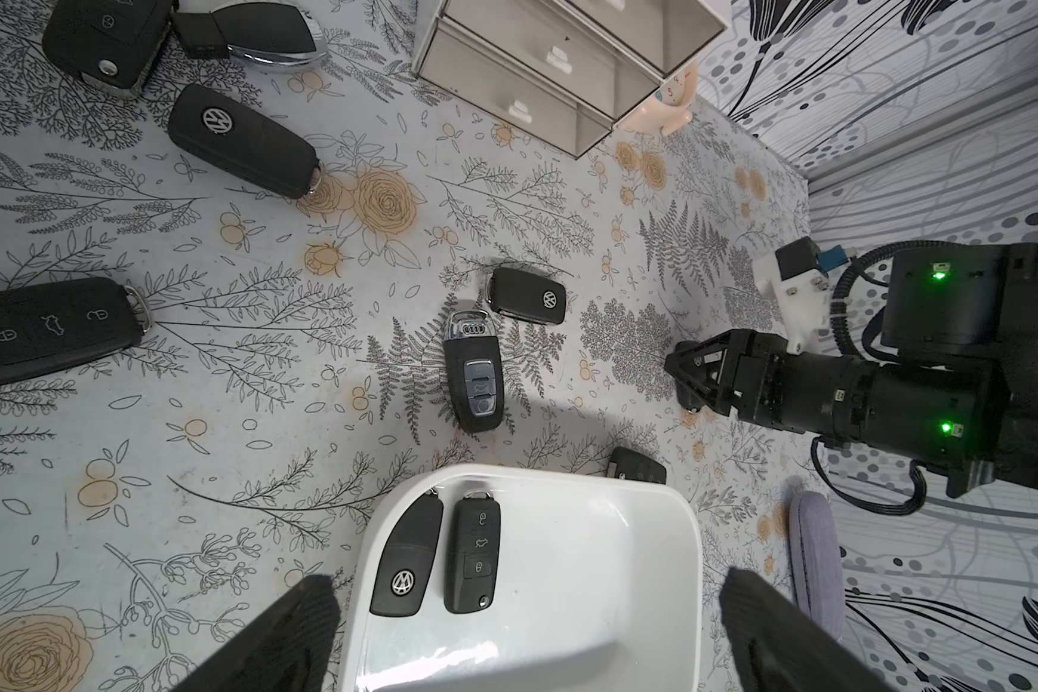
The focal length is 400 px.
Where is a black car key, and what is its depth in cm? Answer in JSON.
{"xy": [473, 550], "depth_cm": 25.6}
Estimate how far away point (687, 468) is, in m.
0.413
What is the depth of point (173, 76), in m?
0.214
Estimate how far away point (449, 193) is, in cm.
29.6
